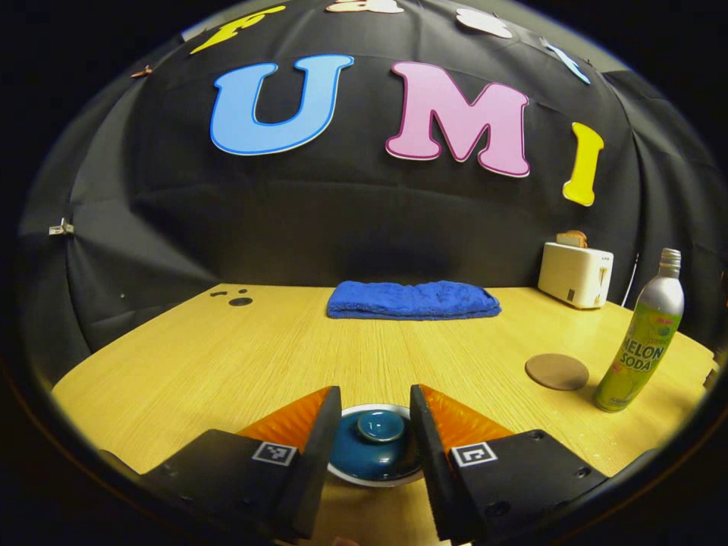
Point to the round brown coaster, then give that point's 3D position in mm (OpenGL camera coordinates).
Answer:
[556, 371], at (241, -142, -213)

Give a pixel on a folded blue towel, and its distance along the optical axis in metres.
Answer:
(413,299), 0.512 metres

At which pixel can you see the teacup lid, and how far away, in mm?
(375, 444), 100 mm

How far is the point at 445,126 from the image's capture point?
1.555 ft

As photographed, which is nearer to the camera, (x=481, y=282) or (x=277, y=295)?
(x=277, y=295)

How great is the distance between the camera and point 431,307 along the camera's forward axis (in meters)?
0.466

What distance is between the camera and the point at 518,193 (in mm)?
545

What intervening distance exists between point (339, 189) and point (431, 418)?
540 mm

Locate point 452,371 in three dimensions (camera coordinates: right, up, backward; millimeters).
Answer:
(107, -138, -267)

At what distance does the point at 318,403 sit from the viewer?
11.6 centimetres

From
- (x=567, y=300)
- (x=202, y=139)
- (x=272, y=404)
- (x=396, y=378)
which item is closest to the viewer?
(x=272, y=404)

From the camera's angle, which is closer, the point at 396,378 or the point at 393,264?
the point at 396,378

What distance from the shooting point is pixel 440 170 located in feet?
1.714

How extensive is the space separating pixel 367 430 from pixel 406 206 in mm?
540

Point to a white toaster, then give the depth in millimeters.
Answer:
(575, 274), 474 millimeters

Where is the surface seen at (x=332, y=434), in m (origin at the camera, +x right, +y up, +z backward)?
(-0.018, -0.092, -0.098)

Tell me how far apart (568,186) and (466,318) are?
0.607 m

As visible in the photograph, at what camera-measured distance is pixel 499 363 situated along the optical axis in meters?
0.269

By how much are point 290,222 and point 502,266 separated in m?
0.596

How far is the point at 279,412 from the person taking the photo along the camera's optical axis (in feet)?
0.333

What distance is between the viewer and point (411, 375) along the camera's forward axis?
264 mm
